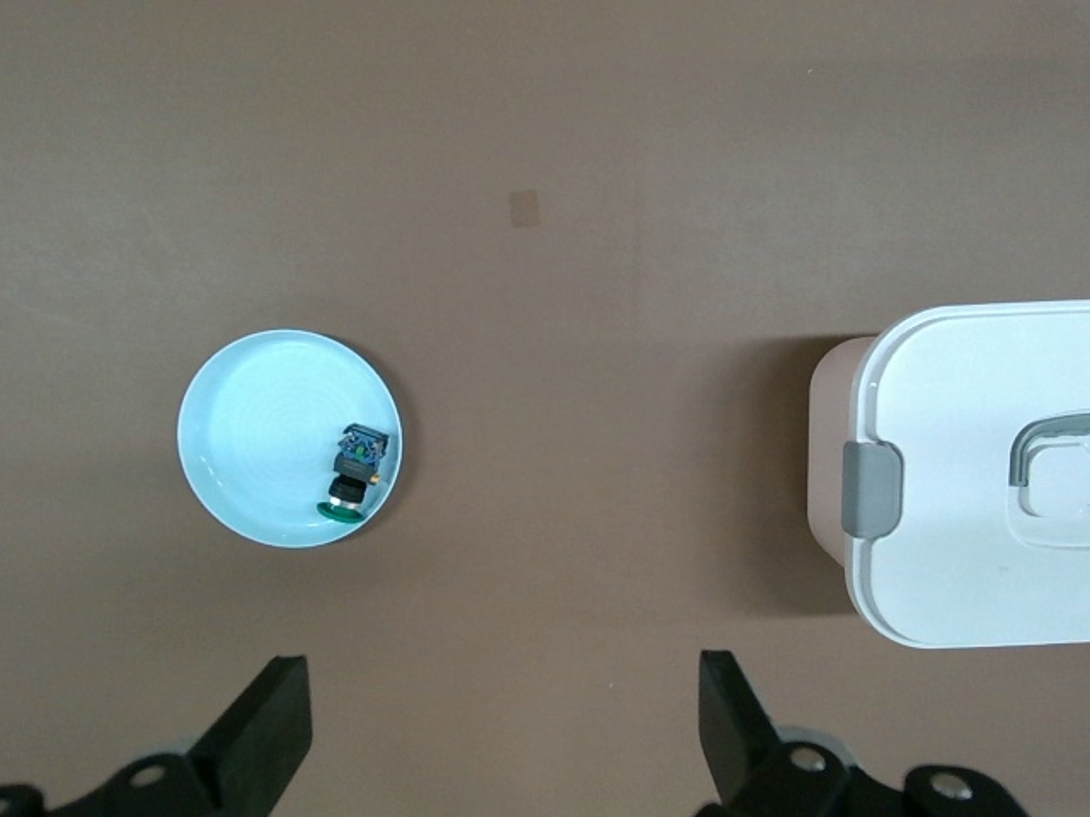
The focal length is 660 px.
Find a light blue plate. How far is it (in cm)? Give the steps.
Location: (269, 404)
Endpoints: (177, 439), (401, 439)
Apparent size = 401 − 177 = 224 px
Actual size ≈ 18.3 cm
Distance from the camera = focal length × actual size ÷ apparent size = 660 × 18.3 ÷ 224 = 53.9 cm
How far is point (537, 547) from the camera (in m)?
0.588
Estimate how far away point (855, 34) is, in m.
0.539
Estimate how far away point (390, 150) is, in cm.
53.7
